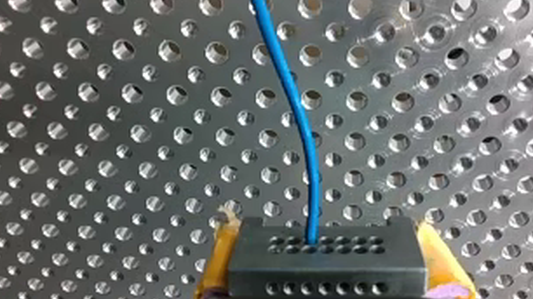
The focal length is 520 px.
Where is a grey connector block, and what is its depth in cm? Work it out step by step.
Position in the image: (363, 263)
Endpoints: (232, 257), (422, 257)
Size in the image = 422 - 232 = 190 px
Physical size ≈ 4.3 cm
Distance = focal length × physical size / size in the image = 520 × 4.3 / 190 = 11.8 cm
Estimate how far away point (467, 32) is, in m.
0.21
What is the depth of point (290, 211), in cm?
26.4
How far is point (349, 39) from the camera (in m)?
0.22
